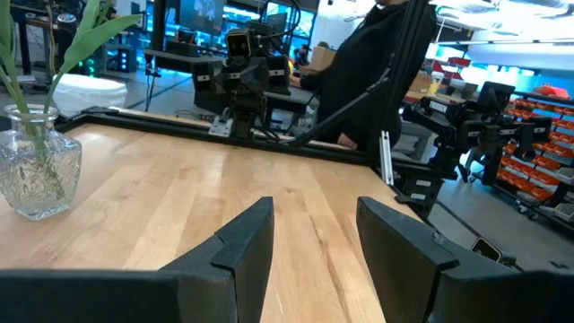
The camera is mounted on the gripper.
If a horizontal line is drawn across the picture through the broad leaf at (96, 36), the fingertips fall below it.
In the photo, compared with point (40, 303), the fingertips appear higher.
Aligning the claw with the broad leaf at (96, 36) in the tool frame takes 9 inches to the left and 3 inches up.
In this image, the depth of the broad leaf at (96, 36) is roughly 13 inches.
